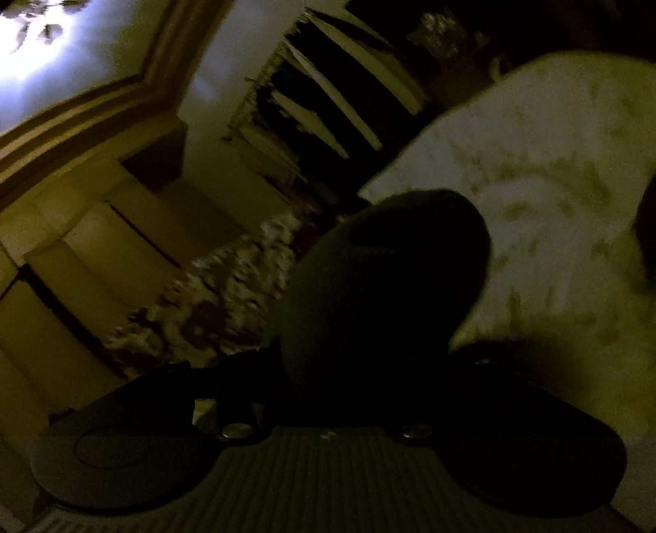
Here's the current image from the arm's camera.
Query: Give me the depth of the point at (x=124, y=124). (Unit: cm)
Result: I'd say 191.2 cm.
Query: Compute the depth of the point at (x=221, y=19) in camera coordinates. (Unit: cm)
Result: Roughly 160.6 cm from the viewpoint.
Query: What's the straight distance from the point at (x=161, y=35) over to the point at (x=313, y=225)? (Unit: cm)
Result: Best guess: 220.4 cm.
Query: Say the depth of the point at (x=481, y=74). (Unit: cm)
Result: I'd say 114.8 cm.
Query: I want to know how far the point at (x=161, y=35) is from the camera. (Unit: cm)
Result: The depth is 145.2 cm.
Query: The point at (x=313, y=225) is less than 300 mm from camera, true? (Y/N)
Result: N.
